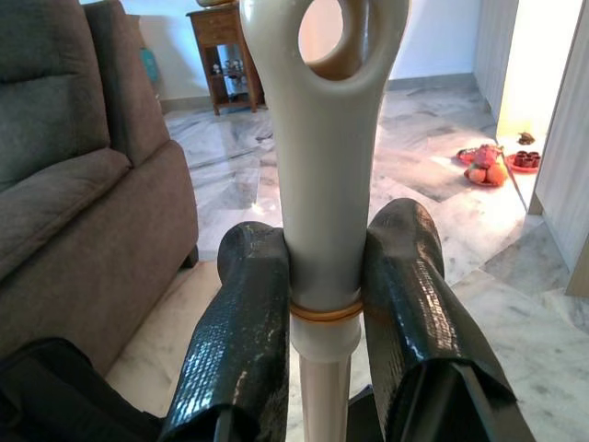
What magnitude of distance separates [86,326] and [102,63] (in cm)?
60.5

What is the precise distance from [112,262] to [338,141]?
0.882 m

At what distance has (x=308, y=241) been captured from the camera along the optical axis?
0.086 metres

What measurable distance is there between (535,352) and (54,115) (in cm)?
131.1

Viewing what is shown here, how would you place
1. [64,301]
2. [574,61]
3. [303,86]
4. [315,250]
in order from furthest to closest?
[574,61]
[64,301]
[315,250]
[303,86]

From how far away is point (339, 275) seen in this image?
91 mm

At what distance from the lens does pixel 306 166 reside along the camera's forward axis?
0.075 m

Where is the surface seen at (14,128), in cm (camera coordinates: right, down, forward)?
(-72.7, -23.3, 95.6)

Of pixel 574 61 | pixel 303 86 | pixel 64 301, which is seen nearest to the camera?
pixel 303 86

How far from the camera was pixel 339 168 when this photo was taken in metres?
0.075

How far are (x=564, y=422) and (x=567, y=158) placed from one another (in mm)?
734

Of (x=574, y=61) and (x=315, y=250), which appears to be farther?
(x=574, y=61)

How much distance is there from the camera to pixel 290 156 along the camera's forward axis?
7.6cm

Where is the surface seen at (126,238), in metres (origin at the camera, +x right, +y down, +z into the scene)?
(-0.396, 0.042, 0.863)

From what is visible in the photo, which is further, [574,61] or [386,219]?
[574,61]

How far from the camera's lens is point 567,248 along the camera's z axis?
3.633 feet

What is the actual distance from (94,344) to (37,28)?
735mm

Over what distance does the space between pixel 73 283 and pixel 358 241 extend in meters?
0.853

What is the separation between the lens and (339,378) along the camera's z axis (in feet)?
0.403

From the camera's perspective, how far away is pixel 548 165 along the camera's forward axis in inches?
49.73

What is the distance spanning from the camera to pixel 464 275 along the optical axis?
3.870 ft

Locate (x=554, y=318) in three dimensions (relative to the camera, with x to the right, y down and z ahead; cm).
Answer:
(68.4, 26.3, 100.2)
